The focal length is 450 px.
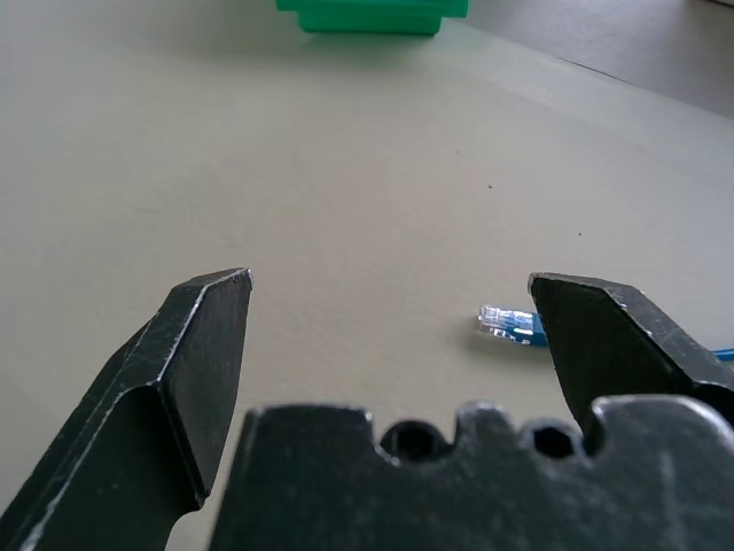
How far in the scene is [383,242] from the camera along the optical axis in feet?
0.672

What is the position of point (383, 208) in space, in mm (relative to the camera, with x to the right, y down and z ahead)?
(11, -32, 218)

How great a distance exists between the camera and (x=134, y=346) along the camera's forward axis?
66 mm

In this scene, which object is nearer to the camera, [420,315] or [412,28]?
[420,315]

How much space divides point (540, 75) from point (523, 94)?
0.028m

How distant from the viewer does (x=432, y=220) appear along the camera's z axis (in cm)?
21.3

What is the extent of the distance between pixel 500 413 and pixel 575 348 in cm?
3.5

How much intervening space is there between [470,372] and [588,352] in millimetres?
88

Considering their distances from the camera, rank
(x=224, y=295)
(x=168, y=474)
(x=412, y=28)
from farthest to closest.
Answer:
(x=412, y=28), (x=224, y=295), (x=168, y=474)

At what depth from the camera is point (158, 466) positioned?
6.2 cm

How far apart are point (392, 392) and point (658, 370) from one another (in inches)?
4.20

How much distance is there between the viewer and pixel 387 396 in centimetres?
16.0

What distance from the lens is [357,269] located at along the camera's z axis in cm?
19.6

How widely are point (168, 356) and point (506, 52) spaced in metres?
0.322

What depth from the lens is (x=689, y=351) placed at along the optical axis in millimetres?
63

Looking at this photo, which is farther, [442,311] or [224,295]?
[442,311]

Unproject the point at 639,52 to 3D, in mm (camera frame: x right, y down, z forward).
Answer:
(192, -155, 310)

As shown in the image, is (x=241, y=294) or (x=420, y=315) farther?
(x=420, y=315)

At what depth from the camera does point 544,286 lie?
99 millimetres

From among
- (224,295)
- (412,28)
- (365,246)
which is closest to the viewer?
(224,295)

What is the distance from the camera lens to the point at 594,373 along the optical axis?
0.077m

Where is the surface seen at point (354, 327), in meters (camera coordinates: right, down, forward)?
(-0.003, 0.020, 0.178)

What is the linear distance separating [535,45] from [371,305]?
0.809 feet
